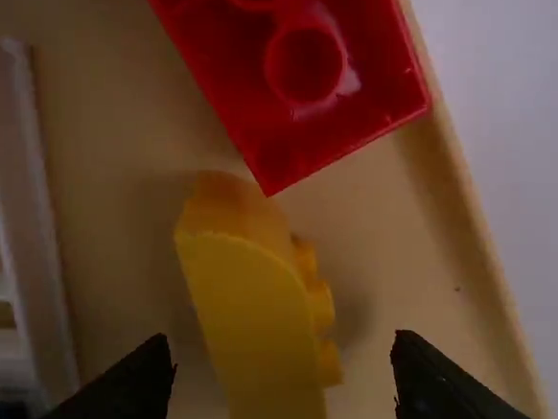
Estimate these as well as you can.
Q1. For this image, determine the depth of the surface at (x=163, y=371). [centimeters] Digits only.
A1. 8.8

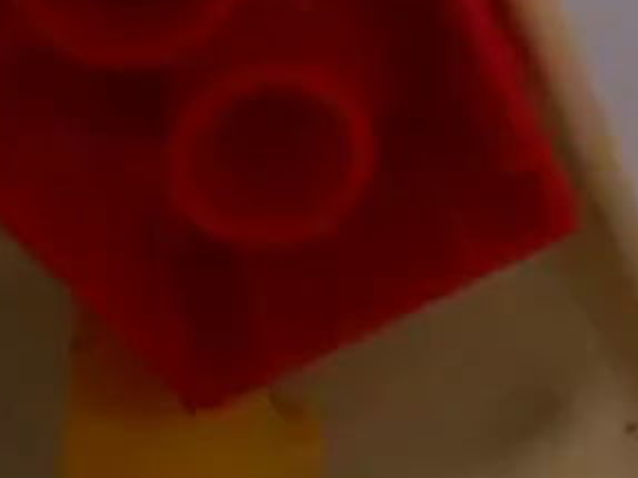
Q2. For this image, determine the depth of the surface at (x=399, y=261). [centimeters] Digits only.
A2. 6.3

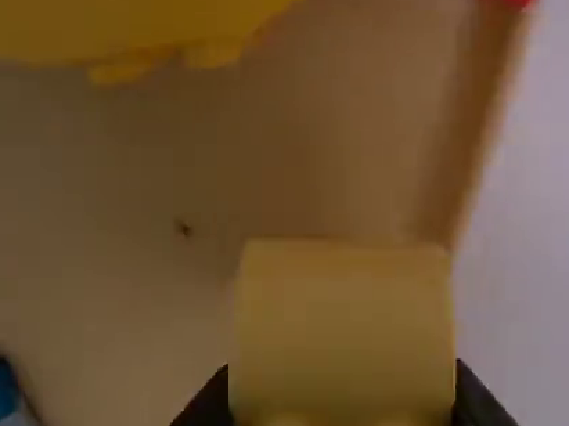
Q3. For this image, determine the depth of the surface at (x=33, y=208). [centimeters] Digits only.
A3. 13.3

